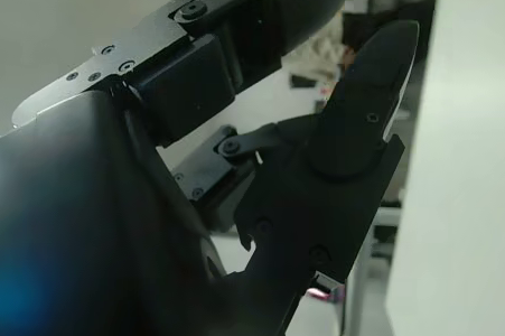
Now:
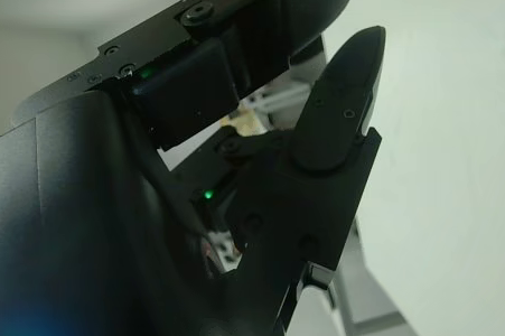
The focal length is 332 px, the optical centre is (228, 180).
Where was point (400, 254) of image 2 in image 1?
[418, 302]
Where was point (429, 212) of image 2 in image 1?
[458, 267]
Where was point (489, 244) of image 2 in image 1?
[501, 315]
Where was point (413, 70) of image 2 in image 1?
[491, 120]
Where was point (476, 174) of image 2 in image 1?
out of view
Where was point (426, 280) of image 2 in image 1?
[433, 334]
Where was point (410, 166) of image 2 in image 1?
[457, 216]
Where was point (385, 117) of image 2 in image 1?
[451, 160]
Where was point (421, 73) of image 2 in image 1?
[497, 125]
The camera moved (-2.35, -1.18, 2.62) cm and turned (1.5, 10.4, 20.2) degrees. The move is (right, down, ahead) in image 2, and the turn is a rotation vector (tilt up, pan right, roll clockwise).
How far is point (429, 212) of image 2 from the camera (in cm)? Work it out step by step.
Same point in image 1: (458, 267)
Lens distortion: small
Corrected for the turn = (458, 267) rotated by (-1.5, -10.4, -20.2) degrees = (395, 200)
Parallax in x = 395 - 429 = -34 px
Pixels from centre = 395 - 228 = 167 px
Depth = (focal length · move right - pixels from centre · move ahead) / parallax = (332 · (-2.35) - 167 · 2.62) / (-34) = (-780.2 - 437.54) / (-34) = -1217.74 / (-34) = 35.8 cm
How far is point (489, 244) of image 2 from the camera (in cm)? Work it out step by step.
Same point in image 1: (501, 315)
Lens distortion: small
Corrected for the turn = (501, 315) rotated by (-1.5, -10.4, -20.2) degrees = (441, 226)
Parallax in x = 441 - 489 = -48 px
Pixels from centre = 441 - 228 = 213 px
Depth = (focal length · move right - pixels from centre · move ahead) / parallax = (332 · (-2.35) - 213 · 2.62) / (-48) = (-780.2 - 558.06) / (-48) = -1338.26 / (-48) = 27.9 cm
